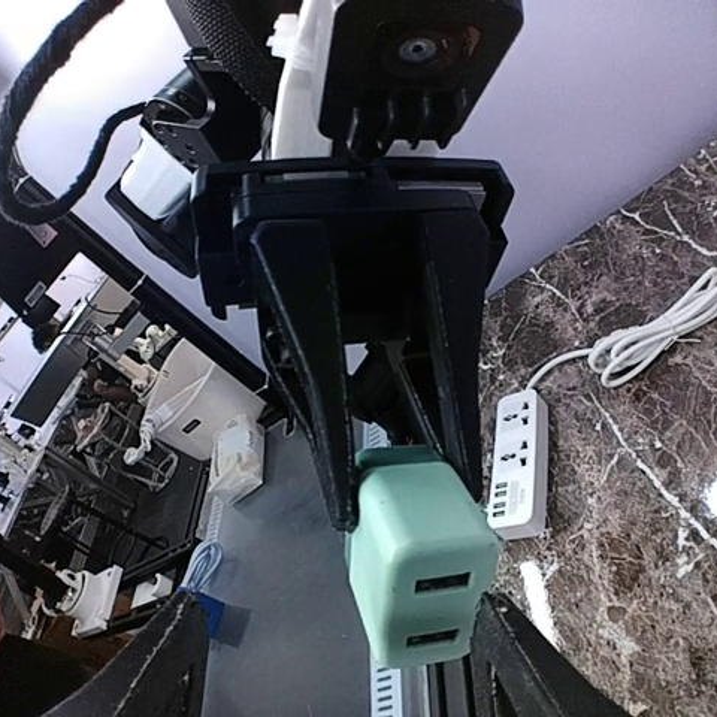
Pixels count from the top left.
[request] Which direction, right or left, in the camera's frame, would you tell someone to slide the white power strip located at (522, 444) so it sits level with the gripper side to side?
[reply] left
[request] Would it be accurate to say the green plug adapter is farther from the camera than the white power strip?
[reply] no
[request] Under the rule 'ignore the white power strip unless it is the nearer of it and the green plug adapter to the lens', is the white power strip ignored?
[reply] yes
[request] Is the left half of the image free of the white power strip?
[reply] yes
